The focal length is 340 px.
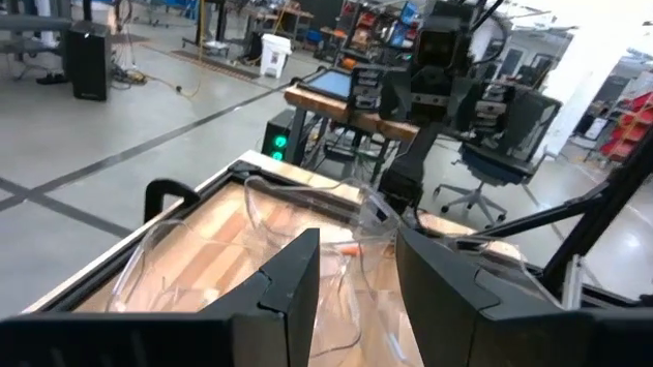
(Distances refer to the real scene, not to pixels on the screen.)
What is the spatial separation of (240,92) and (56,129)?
2258mm

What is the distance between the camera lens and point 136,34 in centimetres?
528.9

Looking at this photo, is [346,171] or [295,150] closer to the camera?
[295,150]

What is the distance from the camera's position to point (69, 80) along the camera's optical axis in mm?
3211

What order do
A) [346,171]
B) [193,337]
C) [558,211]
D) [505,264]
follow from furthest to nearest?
[346,171] > [505,264] > [558,211] > [193,337]

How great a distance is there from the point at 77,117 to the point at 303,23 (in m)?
3.64

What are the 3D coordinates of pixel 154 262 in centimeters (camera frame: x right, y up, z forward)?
(-25.8, -11.8, 50.2)

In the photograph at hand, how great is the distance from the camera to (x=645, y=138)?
1.825 feet

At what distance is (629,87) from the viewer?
4.69 meters

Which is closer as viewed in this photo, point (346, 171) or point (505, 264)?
point (505, 264)

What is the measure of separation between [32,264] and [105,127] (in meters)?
1.55

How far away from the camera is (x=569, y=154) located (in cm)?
521.9

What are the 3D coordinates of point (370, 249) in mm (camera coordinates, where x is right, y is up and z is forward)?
(89, -133, 670)

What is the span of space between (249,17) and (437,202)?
14.101 ft

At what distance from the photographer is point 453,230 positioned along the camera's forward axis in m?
0.79

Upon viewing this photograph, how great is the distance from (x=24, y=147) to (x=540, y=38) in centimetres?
573.6

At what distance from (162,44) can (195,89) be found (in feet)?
6.25

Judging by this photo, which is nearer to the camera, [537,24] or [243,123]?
[243,123]

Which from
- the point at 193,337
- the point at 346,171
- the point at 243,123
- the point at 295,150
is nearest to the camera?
the point at 193,337

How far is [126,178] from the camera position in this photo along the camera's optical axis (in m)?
2.18

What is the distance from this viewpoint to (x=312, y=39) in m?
5.30

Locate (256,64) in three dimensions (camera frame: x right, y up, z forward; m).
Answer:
(-1.180, 1.997, 5.633)

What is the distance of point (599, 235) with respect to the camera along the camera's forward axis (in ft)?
2.05
